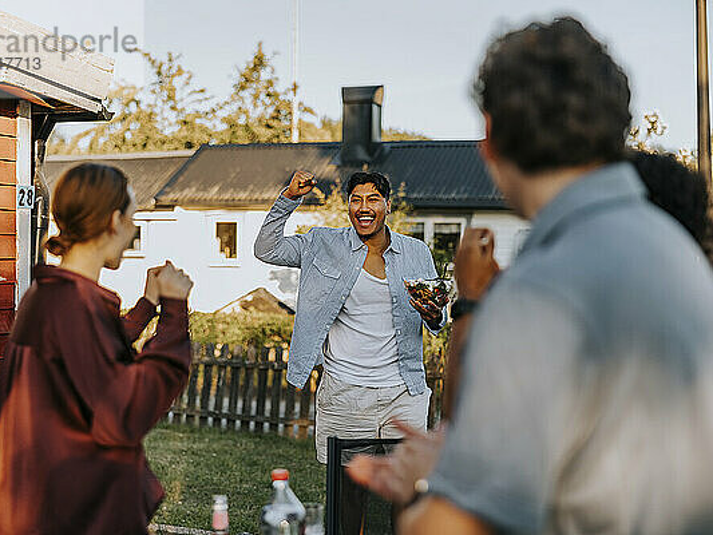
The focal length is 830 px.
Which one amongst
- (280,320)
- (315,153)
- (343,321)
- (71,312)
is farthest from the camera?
(315,153)

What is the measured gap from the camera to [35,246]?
592cm

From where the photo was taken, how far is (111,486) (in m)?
2.23

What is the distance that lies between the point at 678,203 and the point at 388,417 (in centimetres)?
289

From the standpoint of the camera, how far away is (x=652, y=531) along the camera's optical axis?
1.14 m

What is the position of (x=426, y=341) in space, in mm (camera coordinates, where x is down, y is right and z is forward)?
(941, 882, 10491)

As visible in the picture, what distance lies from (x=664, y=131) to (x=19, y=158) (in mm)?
10076

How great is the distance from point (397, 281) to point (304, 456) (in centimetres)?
471

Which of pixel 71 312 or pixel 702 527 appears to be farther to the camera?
pixel 71 312

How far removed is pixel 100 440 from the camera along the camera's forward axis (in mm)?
2152

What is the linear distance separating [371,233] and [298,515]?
243 cm

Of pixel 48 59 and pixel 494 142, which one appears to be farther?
pixel 48 59

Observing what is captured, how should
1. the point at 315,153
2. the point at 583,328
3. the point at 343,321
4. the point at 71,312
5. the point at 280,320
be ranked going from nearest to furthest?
the point at 583,328 → the point at 71,312 → the point at 343,321 → the point at 280,320 → the point at 315,153

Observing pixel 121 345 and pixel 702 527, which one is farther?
pixel 121 345

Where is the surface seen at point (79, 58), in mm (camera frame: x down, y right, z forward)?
(-1439, -1904, 5651)

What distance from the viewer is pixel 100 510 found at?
2.22 meters

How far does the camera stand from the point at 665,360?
1111 millimetres

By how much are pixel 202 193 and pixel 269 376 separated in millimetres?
13923

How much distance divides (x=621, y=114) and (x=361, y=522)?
2556mm

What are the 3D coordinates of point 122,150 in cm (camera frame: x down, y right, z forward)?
(-505, -1010, 3547)

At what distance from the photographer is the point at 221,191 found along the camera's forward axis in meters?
23.2

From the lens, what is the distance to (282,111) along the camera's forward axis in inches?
1353

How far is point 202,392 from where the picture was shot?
10720 millimetres
